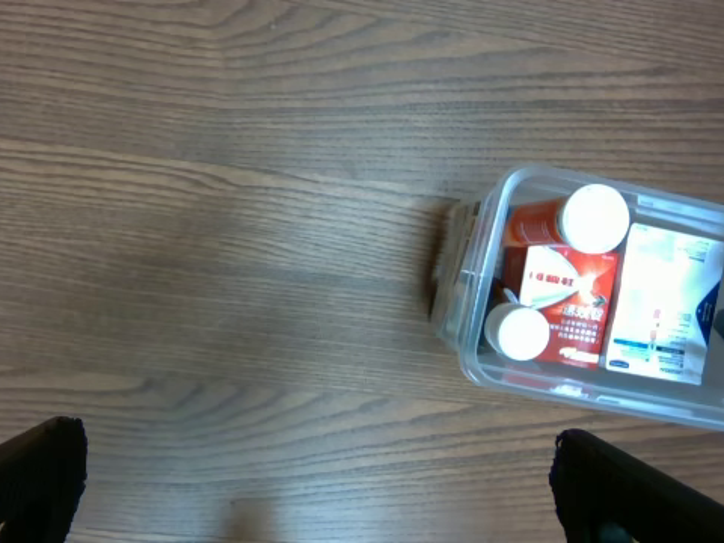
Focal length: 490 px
For this photo, is pixel x=41, y=481 or pixel x=145, y=30 closer to the camera?
Answer: pixel x=41, y=481
Estimate how far from the lens pixel x=471, y=426 is. No need to be exact.
Answer: ~40 cm
please estimate depth for pixel x=457, y=202
No need to be exact.
Answer: ~38 cm
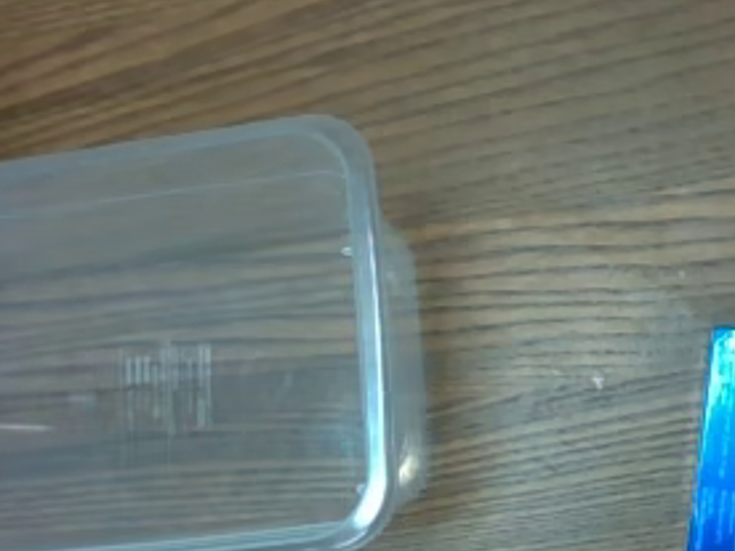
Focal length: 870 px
For this photo, is pixel x=9, y=38 or pixel x=411, y=57 closer to the camera?
Answer: pixel x=411, y=57
Estimate how far from the lens pixel x=123, y=19 is. No need to be exact.
Answer: ~43 cm
please estimate depth for pixel x=523, y=240
No need to be exact.
Answer: ~35 cm
